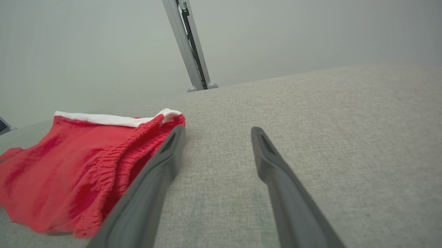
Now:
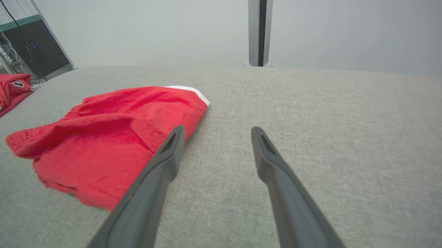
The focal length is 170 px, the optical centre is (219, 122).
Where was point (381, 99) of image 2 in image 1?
[292, 104]
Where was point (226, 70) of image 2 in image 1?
[151, 105]
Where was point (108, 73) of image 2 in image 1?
[30, 136]
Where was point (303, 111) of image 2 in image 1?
[214, 139]
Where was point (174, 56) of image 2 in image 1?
[115, 95]
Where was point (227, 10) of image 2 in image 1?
[154, 40]
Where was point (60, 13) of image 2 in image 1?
out of view
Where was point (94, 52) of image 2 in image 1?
[30, 110]
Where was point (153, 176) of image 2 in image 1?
on the gripper
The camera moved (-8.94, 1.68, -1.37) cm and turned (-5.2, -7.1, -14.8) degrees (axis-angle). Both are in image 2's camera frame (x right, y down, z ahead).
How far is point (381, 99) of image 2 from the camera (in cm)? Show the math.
Match in image 1: (292, 104)
Lens distortion: too large to triangulate
Depth by eye: about 21.7 cm
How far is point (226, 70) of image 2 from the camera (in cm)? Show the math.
Match in image 1: (151, 105)
Lens distortion: small
With the camera's turn undone = (151, 105) rotated by (5.2, 7.1, 14.8) degrees = (182, 76)
Shift in x = 182 - 226 = -44 px
Pixels from centre = 182 - 219 = -37 px
Depth = (focal length * move right - pixels from centre * move ahead) / shift = (170 * (-8.94) - (-37) * (-1.37)) / (-44) = (-1519.8 - 50.69) / (-44) = -1570.49 / (-44) = 35.7 cm
